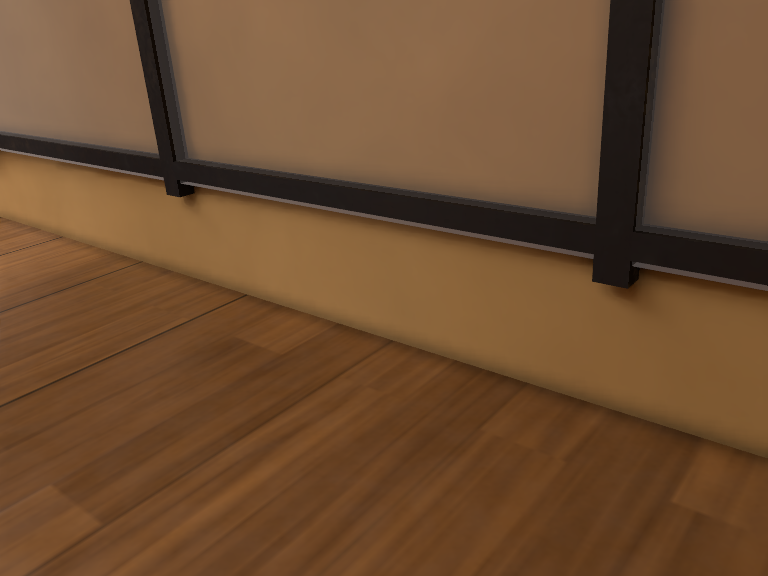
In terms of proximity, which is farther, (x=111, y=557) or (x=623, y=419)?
(x=623, y=419)

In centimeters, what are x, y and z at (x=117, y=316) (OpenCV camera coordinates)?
(-57.7, 6.2, 146.4)

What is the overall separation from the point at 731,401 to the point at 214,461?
0.721m

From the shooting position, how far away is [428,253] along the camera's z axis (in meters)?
1.154

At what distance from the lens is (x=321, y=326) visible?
53.44 inches

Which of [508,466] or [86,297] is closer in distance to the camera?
[508,466]

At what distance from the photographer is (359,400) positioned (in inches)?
43.18

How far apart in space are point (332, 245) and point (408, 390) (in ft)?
1.117

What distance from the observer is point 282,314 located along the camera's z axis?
1.422 metres

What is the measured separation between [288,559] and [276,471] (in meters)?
0.168

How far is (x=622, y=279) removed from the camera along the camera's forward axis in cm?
90.4

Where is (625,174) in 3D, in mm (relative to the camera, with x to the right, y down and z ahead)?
(305, -143, 853)

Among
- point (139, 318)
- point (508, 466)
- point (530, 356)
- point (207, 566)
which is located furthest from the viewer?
point (139, 318)

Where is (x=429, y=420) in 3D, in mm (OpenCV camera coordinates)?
(70, 203, 1033)

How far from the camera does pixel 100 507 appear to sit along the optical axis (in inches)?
35.23

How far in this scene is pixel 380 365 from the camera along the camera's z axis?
1198mm

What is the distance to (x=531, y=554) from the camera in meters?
0.775

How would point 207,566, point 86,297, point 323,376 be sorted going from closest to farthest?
1. point 207,566
2. point 323,376
3. point 86,297

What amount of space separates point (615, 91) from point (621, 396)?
450 mm

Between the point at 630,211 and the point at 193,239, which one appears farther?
the point at 193,239

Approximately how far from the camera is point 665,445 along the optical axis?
943 millimetres

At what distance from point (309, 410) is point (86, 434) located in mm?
348

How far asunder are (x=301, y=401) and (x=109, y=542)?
0.363 meters
